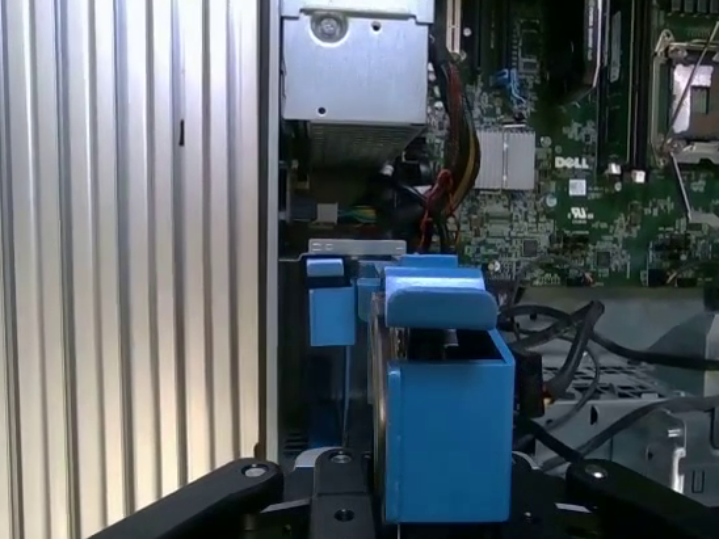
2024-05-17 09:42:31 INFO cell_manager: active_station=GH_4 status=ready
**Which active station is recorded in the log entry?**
Station GH_4

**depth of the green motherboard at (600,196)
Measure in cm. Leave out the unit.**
38.4

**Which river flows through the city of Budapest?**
The Danube

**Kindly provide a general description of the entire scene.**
The photo looks down into an open computer case containing a green circuit board, a silver metal box, and several bundles of cables. Blue plastic parts stand in the middle, directly in front of a black gripper. A ridged, pale metallic surface lies along the left side.

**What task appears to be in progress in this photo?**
A gripper appears to be handling a blue plastic part in order to remove it from, or install it in, an open computer.

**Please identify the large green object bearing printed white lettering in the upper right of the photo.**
It is a computer motherboard with the Dell name printed on it.

